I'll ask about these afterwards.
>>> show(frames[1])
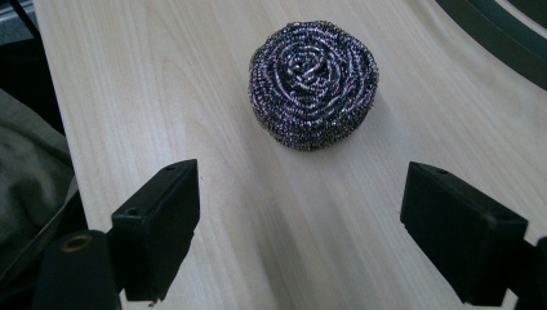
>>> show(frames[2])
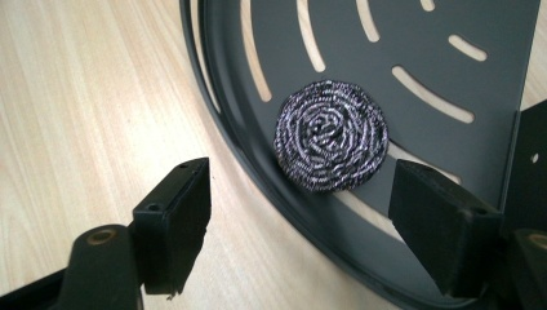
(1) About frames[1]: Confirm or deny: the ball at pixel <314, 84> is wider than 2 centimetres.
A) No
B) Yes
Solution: B
